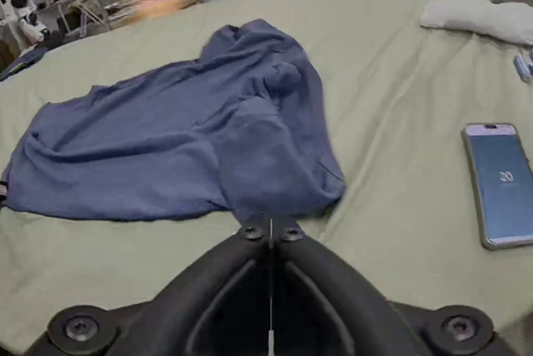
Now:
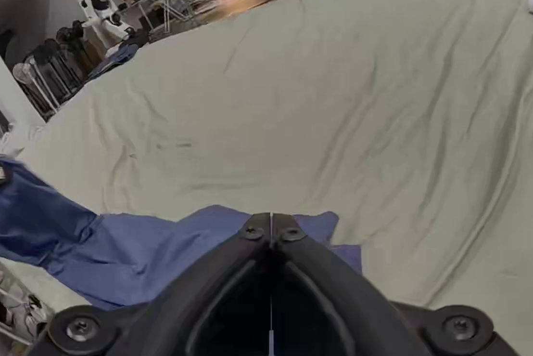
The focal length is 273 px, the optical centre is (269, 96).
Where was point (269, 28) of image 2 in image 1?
[168, 36]
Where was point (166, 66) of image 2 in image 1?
[69, 70]
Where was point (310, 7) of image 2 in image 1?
[211, 15]
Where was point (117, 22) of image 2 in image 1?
[33, 23]
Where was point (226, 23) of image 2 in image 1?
[138, 27]
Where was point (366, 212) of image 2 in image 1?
[221, 212]
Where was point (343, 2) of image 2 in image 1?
[242, 13]
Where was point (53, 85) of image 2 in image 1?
out of view
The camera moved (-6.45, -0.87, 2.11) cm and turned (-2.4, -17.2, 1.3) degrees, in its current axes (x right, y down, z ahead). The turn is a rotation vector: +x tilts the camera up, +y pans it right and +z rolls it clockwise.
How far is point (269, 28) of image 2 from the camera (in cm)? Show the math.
In image 1: (168, 36)
Lens distortion: too large to triangulate
Estimated depth ≈ 79.0 cm
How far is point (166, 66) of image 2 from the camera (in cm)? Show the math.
In image 1: (69, 70)
Lens distortion: too large to triangulate
Estimated depth ≈ 87.7 cm
